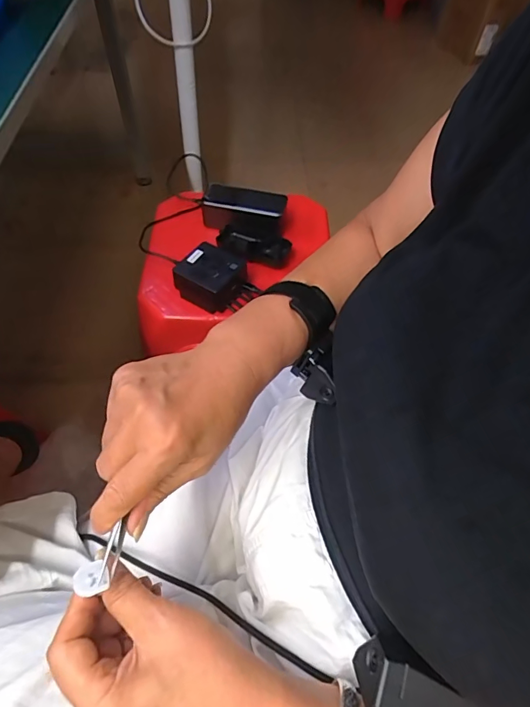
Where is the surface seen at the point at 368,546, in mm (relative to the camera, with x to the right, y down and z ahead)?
(55, 102, 227)

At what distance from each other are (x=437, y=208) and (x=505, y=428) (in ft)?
0.520

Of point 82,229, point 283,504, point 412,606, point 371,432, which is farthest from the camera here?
point 82,229

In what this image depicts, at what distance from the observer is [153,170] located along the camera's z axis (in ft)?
4.561

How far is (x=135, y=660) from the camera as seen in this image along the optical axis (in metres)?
0.224

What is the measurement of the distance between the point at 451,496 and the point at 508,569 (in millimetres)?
35

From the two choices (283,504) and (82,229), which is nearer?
(283,504)

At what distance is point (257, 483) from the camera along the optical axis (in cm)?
35.3

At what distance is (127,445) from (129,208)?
129.3cm

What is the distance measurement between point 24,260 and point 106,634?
4.197ft

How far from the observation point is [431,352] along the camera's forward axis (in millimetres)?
244

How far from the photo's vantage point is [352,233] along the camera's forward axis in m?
0.389

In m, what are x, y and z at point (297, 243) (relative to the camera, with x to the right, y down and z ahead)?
(0.050, -0.169, 0.658)

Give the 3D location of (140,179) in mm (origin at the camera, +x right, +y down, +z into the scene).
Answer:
(-396, -552, 1361)

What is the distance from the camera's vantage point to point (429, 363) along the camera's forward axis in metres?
0.241

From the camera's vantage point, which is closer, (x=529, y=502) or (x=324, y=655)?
(x=529, y=502)

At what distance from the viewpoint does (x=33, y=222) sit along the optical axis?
123.7cm

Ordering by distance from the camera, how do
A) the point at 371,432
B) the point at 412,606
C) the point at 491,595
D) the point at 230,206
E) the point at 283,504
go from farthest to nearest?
the point at 230,206
the point at 283,504
the point at 371,432
the point at 412,606
the point at 491,595

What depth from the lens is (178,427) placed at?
250 millimetres

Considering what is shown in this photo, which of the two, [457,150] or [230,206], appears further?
[230,206]

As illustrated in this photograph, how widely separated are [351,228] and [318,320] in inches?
4.59

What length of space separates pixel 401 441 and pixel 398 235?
0.624 feet

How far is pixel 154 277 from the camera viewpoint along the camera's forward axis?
64.6cm
